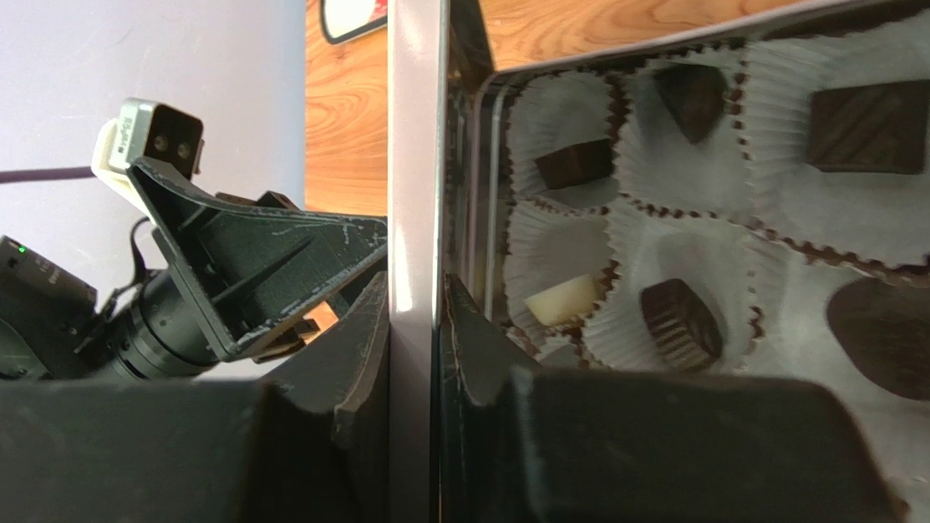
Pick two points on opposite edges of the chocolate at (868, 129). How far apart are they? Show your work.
Physical span ≈ 2.7 cm
Edge pixels: (867, 171), (870, 85)
Span in the image = √((870 − 867)² + (171 − 85)²) = 86 px
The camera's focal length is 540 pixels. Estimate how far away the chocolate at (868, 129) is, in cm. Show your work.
Depth = focal length × physical span ÷ span in the image = 540 × 2.7 ÷ 86 = 17.0 cm
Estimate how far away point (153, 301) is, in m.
0.272
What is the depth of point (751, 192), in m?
0.190
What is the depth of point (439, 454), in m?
0.100
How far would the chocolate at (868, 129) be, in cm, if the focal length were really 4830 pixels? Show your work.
Depth = focal length × physical span ÷ span in the image = 4830 × 2.7 ÷ 86 = 151.6 cm
